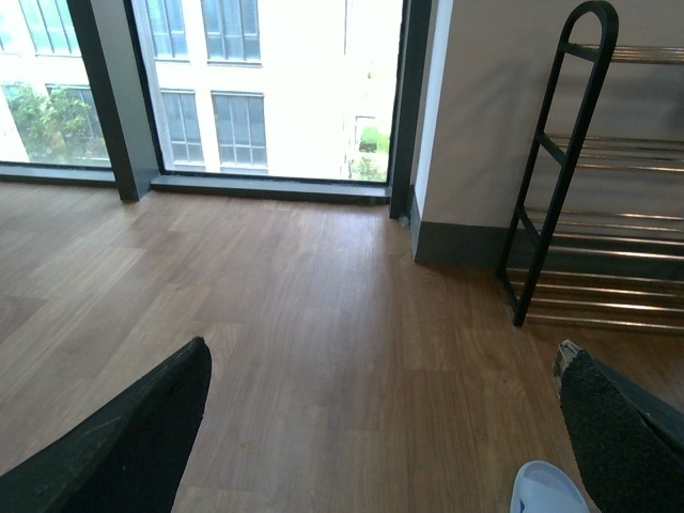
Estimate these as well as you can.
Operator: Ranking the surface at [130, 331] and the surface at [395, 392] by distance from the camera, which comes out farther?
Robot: the surface at [130, 331]
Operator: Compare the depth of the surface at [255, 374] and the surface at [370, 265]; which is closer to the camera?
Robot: the surface at [255, 374]
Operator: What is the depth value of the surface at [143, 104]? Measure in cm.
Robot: roughly 143 centimeters
